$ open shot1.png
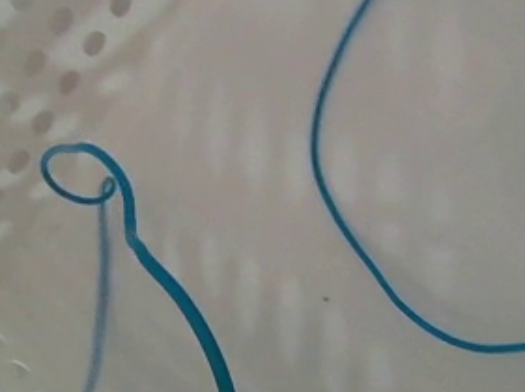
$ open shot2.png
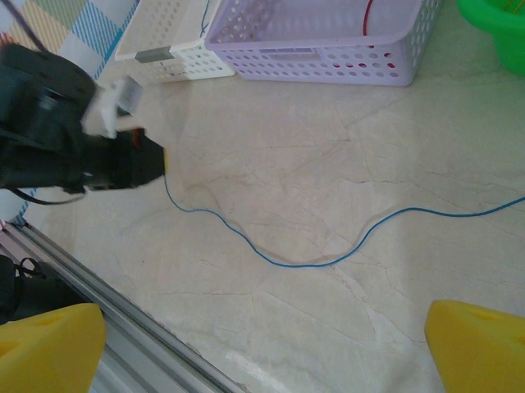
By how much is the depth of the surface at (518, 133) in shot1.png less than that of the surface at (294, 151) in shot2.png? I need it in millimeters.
198 mm
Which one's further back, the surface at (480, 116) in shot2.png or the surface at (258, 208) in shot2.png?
the surface at (258, 208) in shot2.png
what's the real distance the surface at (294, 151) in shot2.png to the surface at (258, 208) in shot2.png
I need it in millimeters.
79 mm
